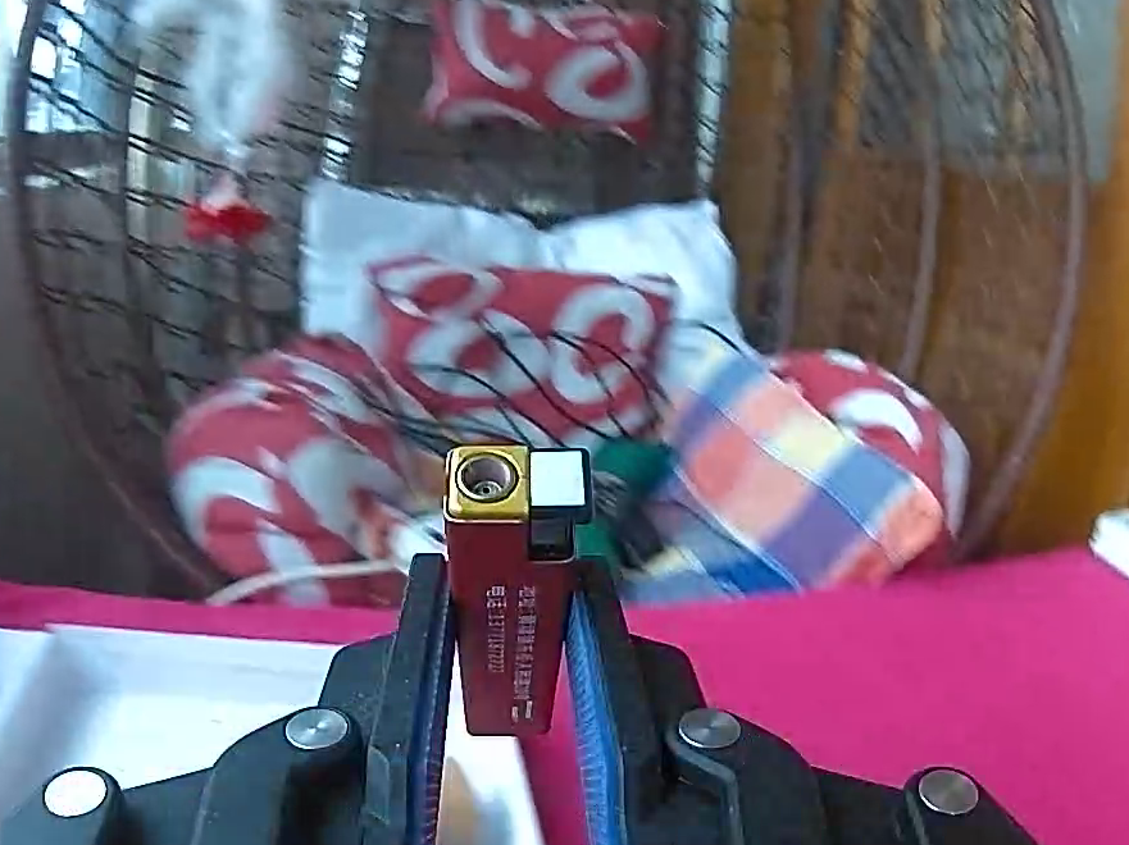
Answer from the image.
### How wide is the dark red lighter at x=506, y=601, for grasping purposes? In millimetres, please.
17 mm

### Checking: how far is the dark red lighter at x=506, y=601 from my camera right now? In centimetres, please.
11.0 cm

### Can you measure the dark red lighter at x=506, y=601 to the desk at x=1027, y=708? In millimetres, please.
522 mm

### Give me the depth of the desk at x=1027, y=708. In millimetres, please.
431 mm

